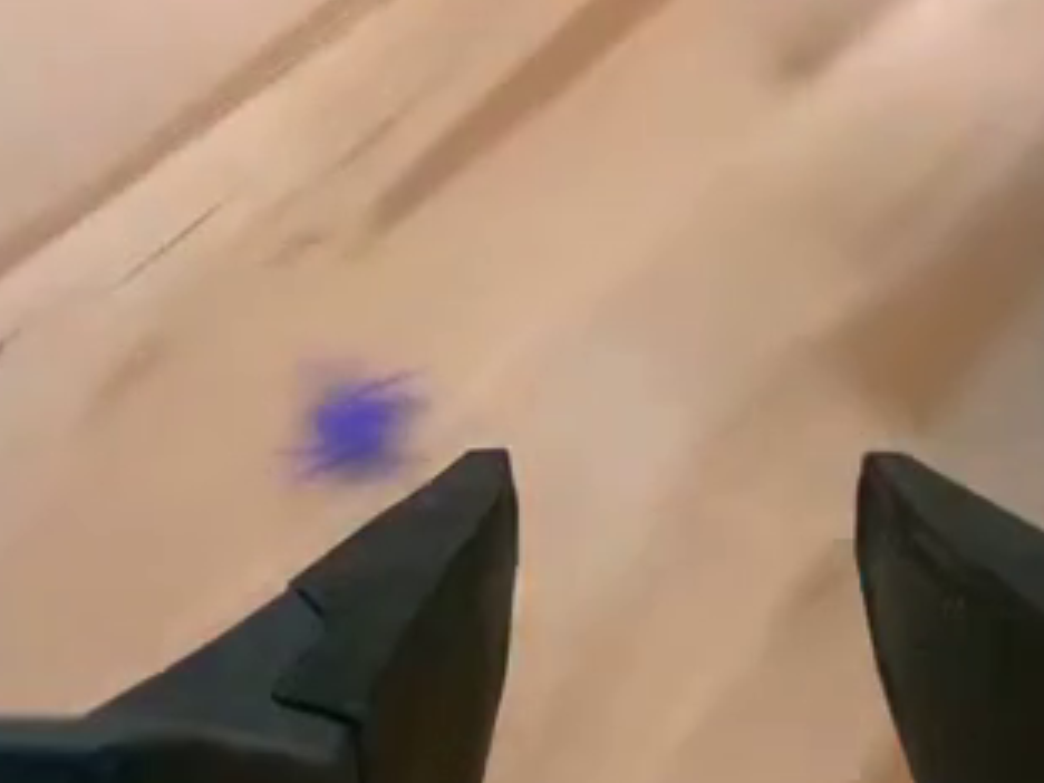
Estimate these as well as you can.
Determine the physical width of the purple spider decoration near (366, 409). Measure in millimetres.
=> I'd estimate 23mm.
